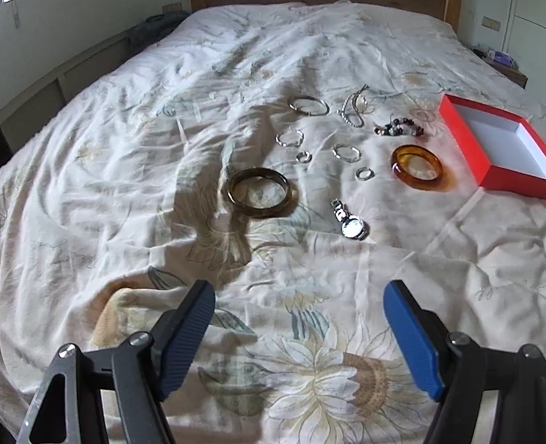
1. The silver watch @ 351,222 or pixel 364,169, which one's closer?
silver watch @ 351,222
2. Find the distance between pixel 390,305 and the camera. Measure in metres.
0.105
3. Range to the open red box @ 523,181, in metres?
0.253
